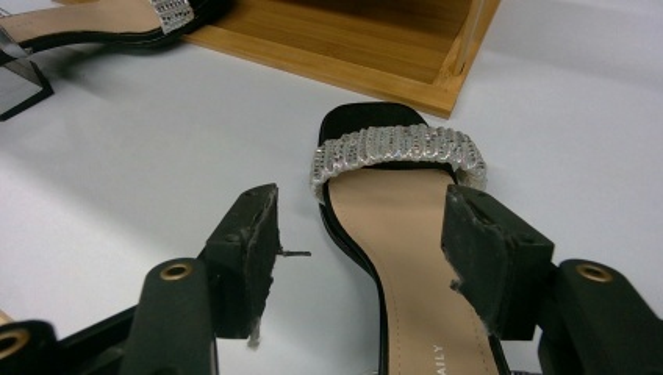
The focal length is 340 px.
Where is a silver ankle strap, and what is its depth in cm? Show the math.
Position in the image: (374, 146)
Opposite edges: (311, 167), (478, 153)
Span in pixels = sqrt((478 - 311)**2 + (167 - 153)**2) = 168 px
Physical span ~ 9.2 cm
Depth = focal length * physical span / span in pixels = 340 * 9.2 / 168 = 18.6 cm
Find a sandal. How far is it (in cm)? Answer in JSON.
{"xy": [371, 221], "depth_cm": 19.7}
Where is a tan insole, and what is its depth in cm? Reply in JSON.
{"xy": [388, 202], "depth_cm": 20.3}
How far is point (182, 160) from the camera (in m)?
0.25
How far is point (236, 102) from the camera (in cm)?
27.8
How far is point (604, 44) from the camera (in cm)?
27.0
